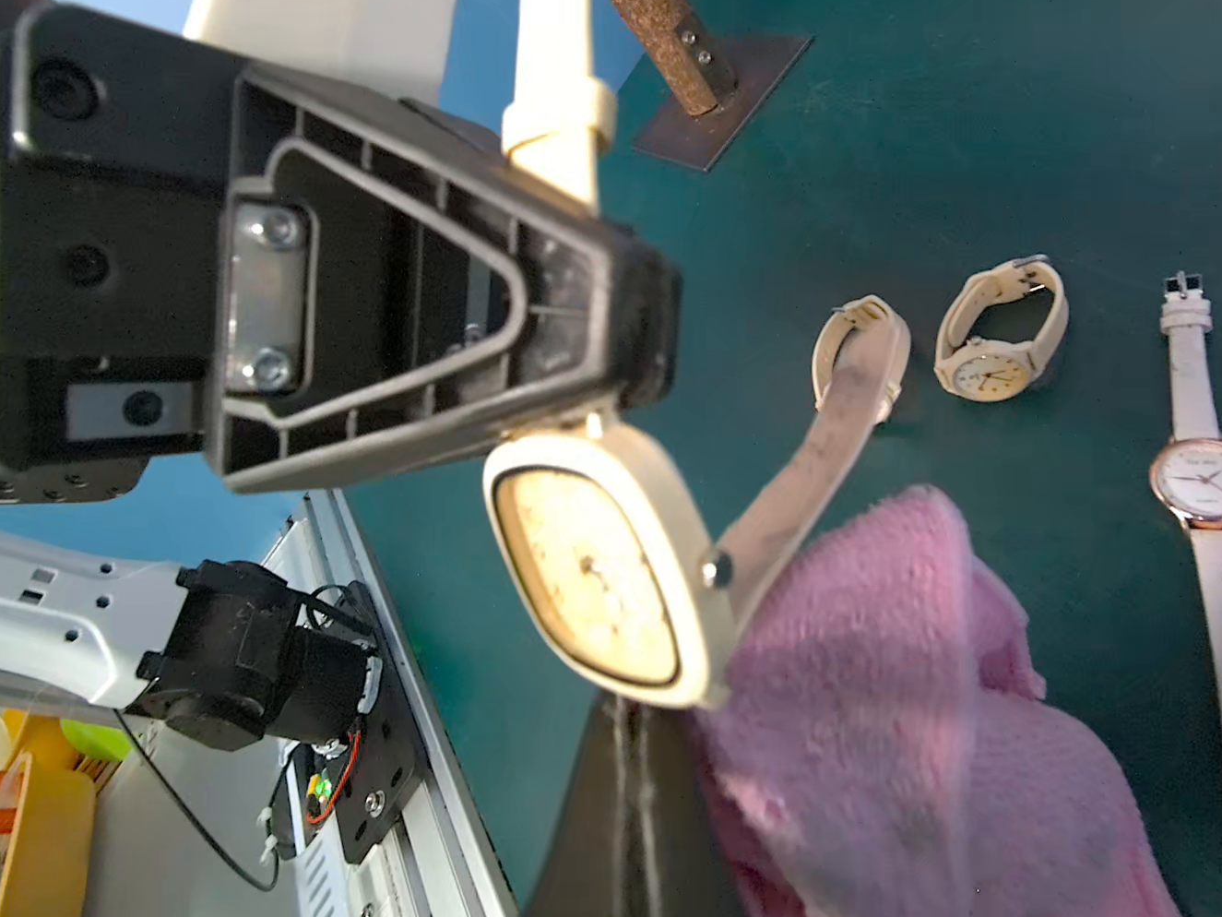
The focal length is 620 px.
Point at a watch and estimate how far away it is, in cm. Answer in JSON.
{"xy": [984, 367], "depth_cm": 27.6}
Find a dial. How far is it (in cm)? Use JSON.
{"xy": [1205, 475], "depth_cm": 22.2}
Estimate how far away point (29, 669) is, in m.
0.321
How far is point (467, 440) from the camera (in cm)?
8.5
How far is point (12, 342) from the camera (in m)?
0.090
